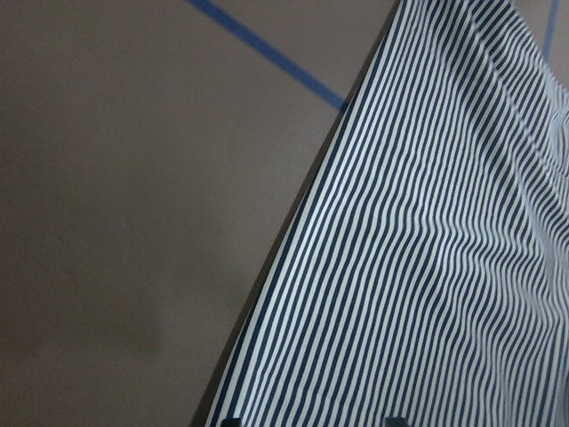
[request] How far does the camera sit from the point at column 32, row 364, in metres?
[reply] I'd say 0.176 m.
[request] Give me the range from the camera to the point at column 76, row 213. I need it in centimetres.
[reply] 19.3 cm.
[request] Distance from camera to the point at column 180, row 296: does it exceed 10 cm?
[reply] Yes
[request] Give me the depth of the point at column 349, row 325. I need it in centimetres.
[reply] The camera is 25.1 cm from the point at column 349, row 325.
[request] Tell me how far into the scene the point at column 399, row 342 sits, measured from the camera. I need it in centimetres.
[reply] The camera is 26.7 cm from the point at column 399, row 342.
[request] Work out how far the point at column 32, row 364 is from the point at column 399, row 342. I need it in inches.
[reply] Looks like 8.1 in.
